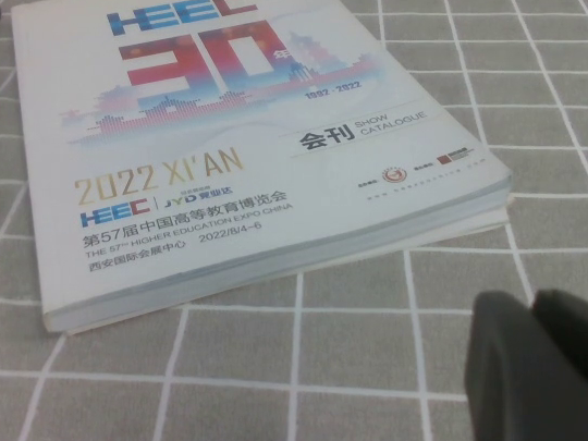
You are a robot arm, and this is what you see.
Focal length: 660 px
How far does the surface at (327, 359) sit from the surface at (339, 403)? Give it in centimetres.
=> 1.9 cm
Less than 50 cm between the lens and the surface at (339, 403)?
(A) Yes
(B) No
=> (A) Yes
Depth of the surface at (3, 341) from the viewer?
(A) 49.9 cm
(B) 26.6 cm
=> (B) 26.6 cm
Find the distance between the surface at (453, 3) and the surface at (33, 0).
(A) 31.5 cm
(B) 57.7 cm
=> (A) 31.5 cm
What depth would a depth sensor at the camera report for the surface at (90, 24)?
(A) 43.5 cm
(B) 74.8 cm
=> (A) 43.5 cm
